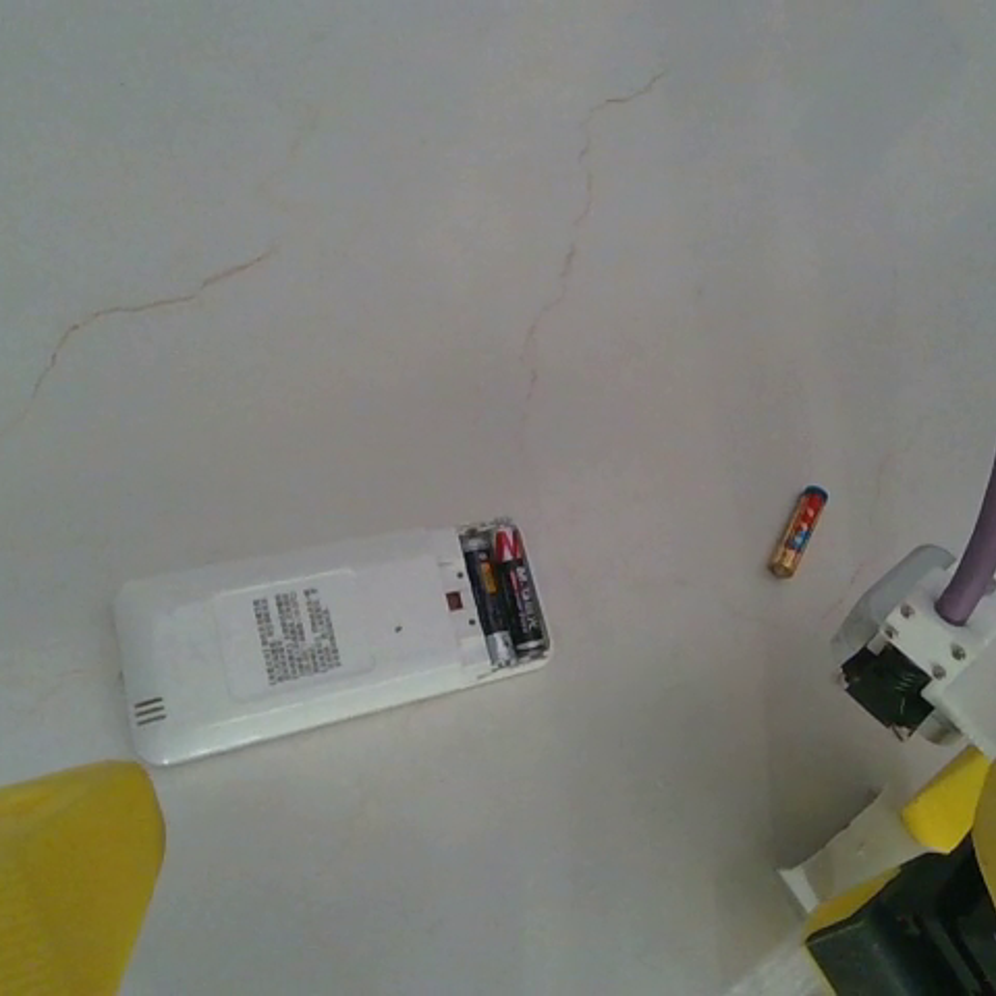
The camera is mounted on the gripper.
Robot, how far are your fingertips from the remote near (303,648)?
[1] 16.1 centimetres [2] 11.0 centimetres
1
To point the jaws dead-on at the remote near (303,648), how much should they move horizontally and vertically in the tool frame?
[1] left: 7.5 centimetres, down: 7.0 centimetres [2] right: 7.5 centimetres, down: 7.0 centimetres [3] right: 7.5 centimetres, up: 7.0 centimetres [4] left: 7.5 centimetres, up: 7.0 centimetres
1
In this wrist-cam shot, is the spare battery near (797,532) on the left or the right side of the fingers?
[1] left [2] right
2
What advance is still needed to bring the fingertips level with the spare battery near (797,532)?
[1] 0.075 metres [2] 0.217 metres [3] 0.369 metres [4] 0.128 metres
2
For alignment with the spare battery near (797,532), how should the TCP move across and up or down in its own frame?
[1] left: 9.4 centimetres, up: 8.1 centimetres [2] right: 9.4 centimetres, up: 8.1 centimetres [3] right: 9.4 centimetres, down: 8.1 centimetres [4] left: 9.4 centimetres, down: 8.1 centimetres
3
